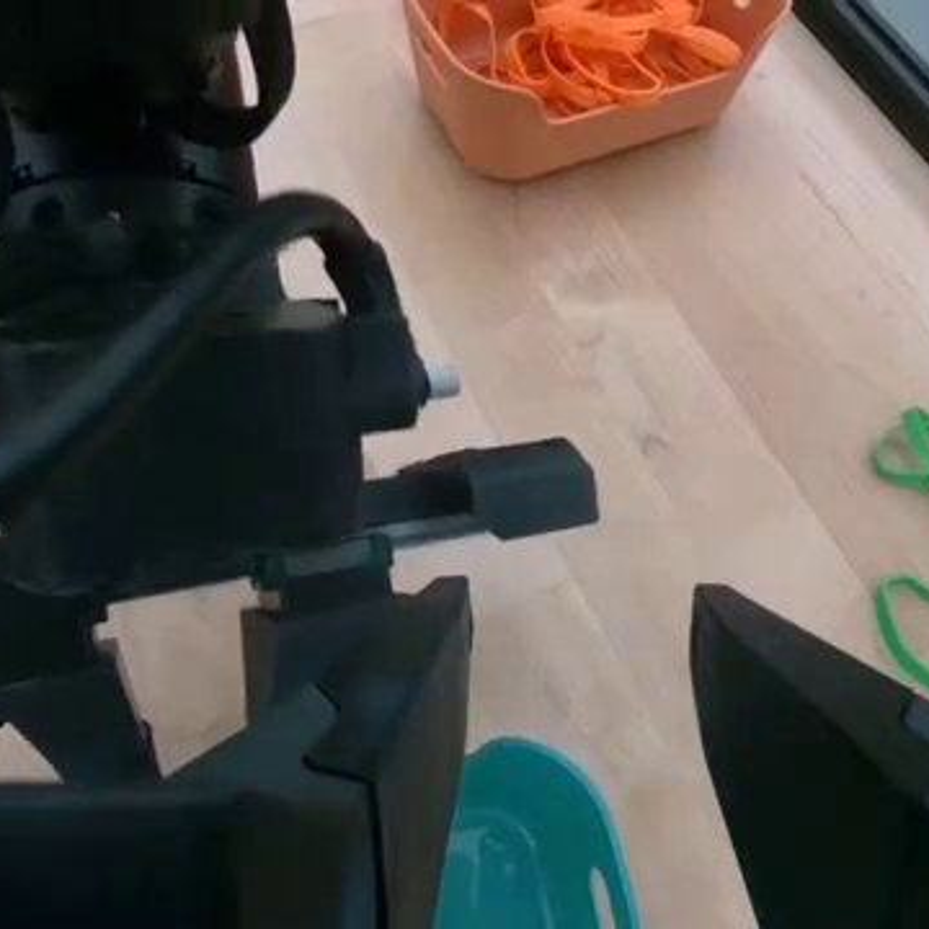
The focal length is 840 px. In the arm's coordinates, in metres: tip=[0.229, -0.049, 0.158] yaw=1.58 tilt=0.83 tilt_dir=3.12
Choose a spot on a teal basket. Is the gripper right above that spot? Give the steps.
Teal basket: at (538, 876)
Where the gripper would land: (541, 744)
Gap right in the picture ≈ 0.002 m
Gap up in the picture ≈ -0.029 m
Picture right, in the arm's axes = (cos(yaw), sin(yaw)) = (cos(1.58), sin(1.58)) = (-0.009, 1.000)
Picture up, in the arm's axes = (-sin(yaw), cos(yaw)) = (-1.000, -0.009)
Move = gap right × picture right + gap up × picture up = 0.002 × (-0.009, 1.000) + (-0.029) × (-1.000, -0.009) = (0.029, 0.002) m
Goal = tip + move = (0.229, -0.049) + (0.029, 0.002) = (0.258, -0.047) m
Length of the move = √(0.029² + 0.002²) = 0.029 m
Lined up (within 0.02 m)? 0.029 ≥ 0.02, so no
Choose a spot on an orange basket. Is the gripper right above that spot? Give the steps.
Orange basket: at (514, 143)
Where the gripper would land: (541, 744)
Gap right in the picture ≈ -0.006 m
Gap up in the picture ≈ 0.236 m
Picture right, in the arm's axes = (cos(yaw), sin(yaw)) = (cos(1.58), sin(1.58)) = (-0.009, 1.000)
Picture up, in the arm's axes = (-sin(yaw), cos(yaw)) = (-1.000, -0.009)
Move = gap right × picture right + gap up × picture up = -0.006 × (-0.009, 1.000) + 0.236 × (-1.000, -0.009) = (-0.236, -0.008) m
Goal = tip + move = (0.229, -0.049) + (-0.236, -0.008) = (-0.007, -0.057) m
Length of the move = √((-0.236)² + (-0.008)²) = 0.236 m
Lined up (within 0.02 m)? 0.236 ≥ 0.02, so no
